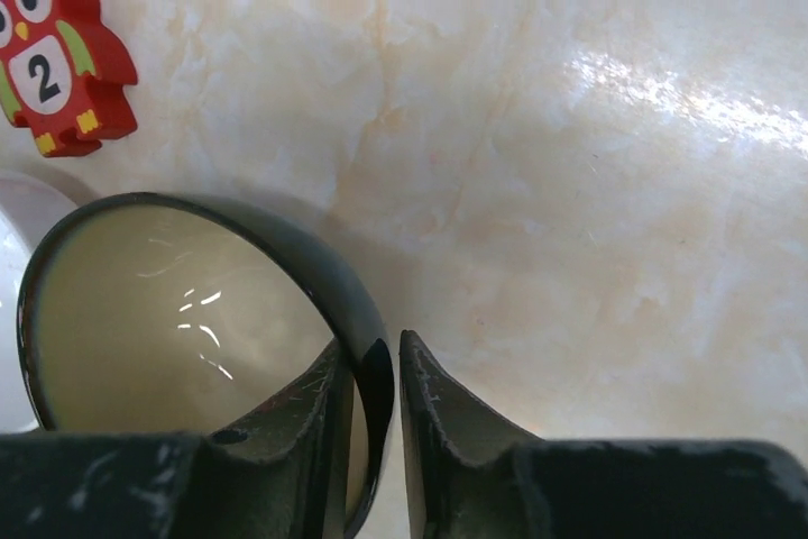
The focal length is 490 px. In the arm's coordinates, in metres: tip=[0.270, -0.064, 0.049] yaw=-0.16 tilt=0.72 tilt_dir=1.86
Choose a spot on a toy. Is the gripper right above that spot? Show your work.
Toy: pixel (64, 70)
Spot straight below the gripper: (413, 306)
Offset right in the image ≈ -0.130 m
Offset up in the image ≈ 0.086 m
Image right, in the arm's axes = (cos(yaw), sin(yaw)) = (cos(-0.16), sin(-0.16)) = (0.987, -0.159)
Image up, in the arm's axes = (-sin(yaw), cos(yaw)) = (0.159, 0.987)
Move = offset right × image right + offset up × image up = -0.130 × (0.987, -0.159) + 0.086 × (0.159, 0.987) = (-0.115, 0.106) m
Goal = tip + move = (0.270, -0.064) + (-0.115, 0.106) = (0.155, 0.042) m
Distance to move = √((-0.115)² + 0.106²) = 0.156 m
Lined up (within 0.02 m)? 0.156 ≥ 0.02, so no
